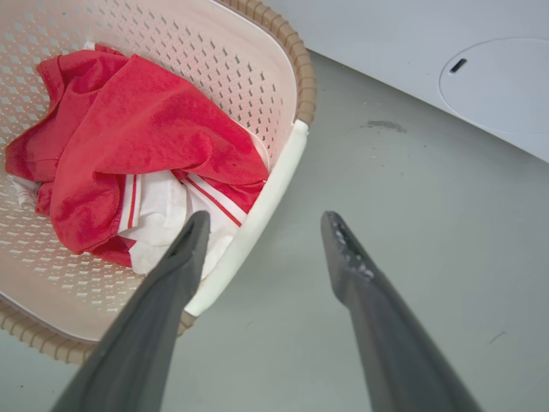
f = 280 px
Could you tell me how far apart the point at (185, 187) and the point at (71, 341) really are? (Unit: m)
0.163 m
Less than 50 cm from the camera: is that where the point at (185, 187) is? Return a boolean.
true
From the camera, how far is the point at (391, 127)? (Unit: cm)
35.9 cm
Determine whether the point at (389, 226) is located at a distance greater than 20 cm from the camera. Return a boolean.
true
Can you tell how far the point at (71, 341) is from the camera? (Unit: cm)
14.2 cm
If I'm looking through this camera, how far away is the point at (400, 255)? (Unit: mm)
335 mm
